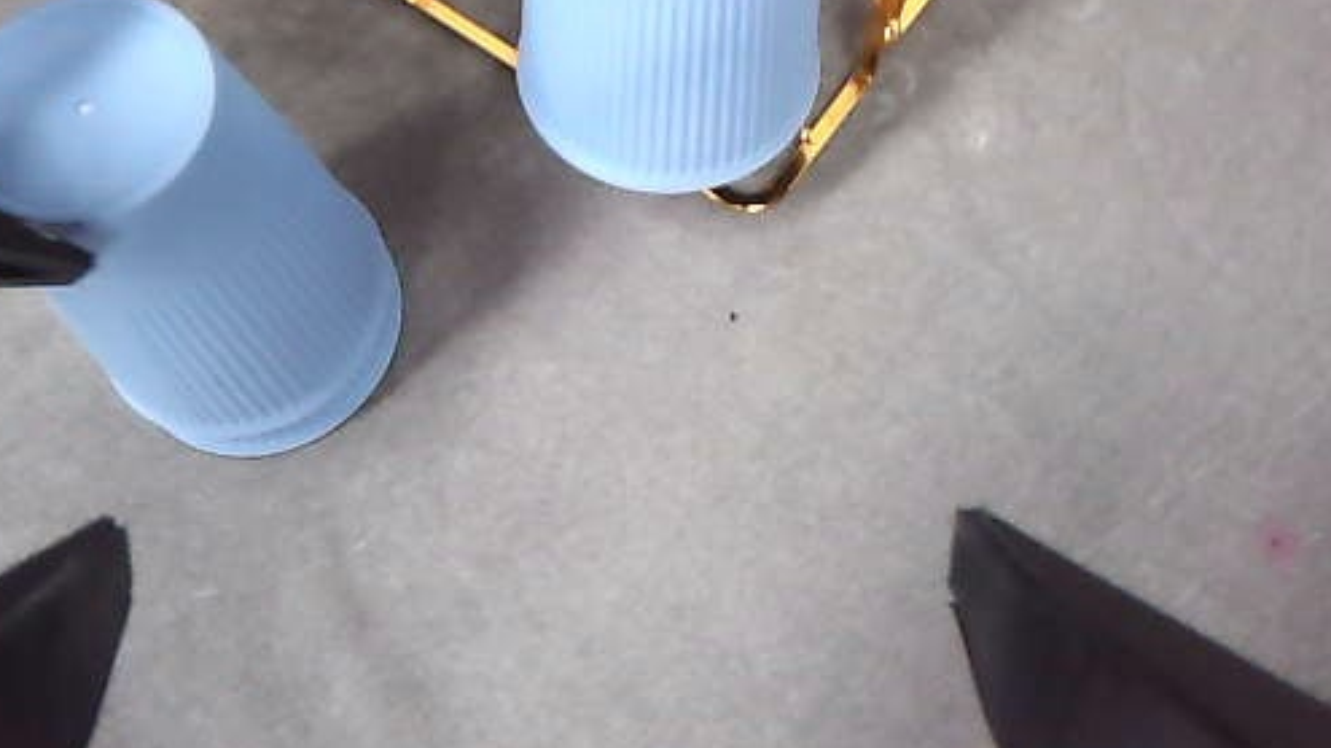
* **the blue cup located at (235,308) depth (from camera) (centimeters):** 27.8
* **the blue cup located at (235,308) breadth (centimeters):** 6.5
